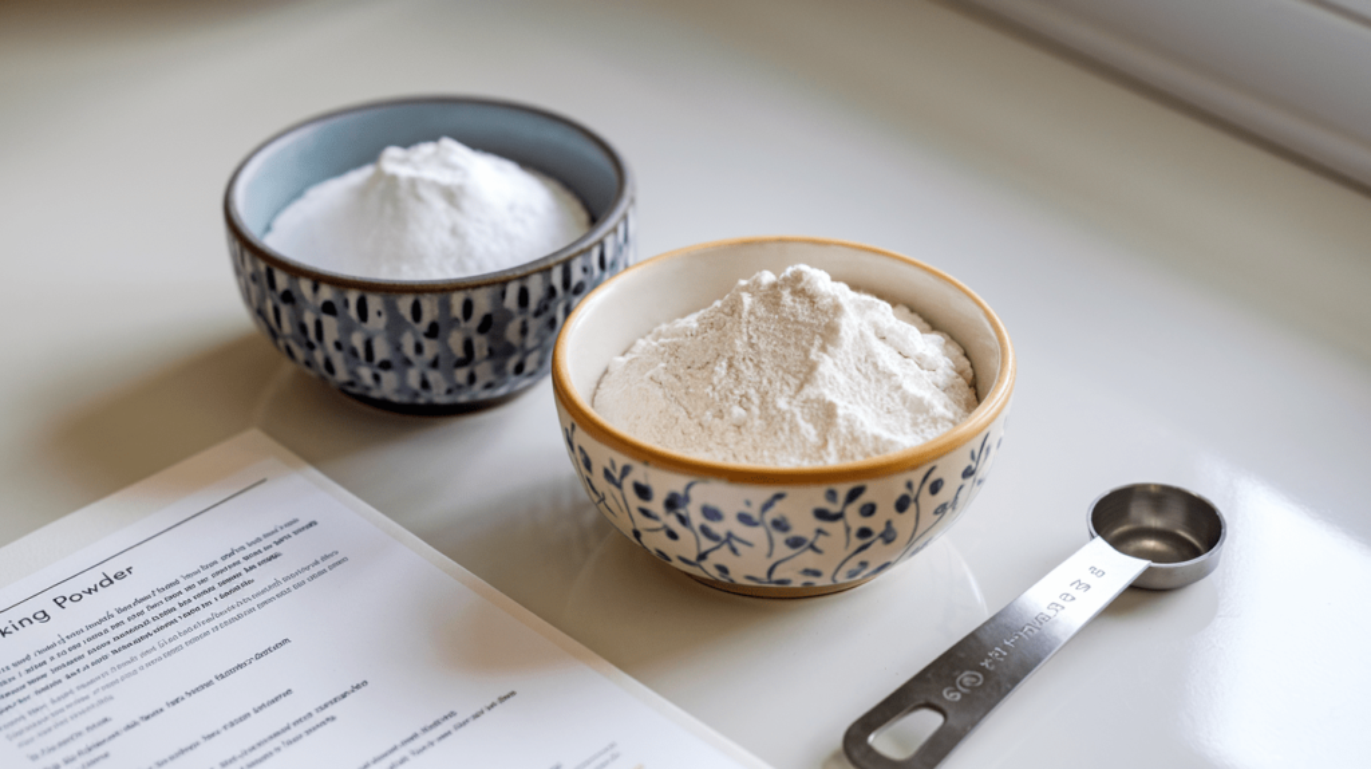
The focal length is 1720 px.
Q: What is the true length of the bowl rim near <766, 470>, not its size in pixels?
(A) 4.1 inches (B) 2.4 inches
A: (A) 4.1 inches
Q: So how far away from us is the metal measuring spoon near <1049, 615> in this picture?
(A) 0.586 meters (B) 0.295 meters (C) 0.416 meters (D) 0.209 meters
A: (C) 0.416 meters
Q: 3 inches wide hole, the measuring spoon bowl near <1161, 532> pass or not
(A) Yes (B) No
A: (A) Yes
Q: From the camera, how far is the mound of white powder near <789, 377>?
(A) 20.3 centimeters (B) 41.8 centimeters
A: (B) 41.8 centimeters
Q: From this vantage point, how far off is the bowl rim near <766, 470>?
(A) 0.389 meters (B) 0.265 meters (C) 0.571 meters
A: (A) 0.389 meters
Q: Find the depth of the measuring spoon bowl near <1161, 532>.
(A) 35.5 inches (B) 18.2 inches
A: (B) 18.2 inches
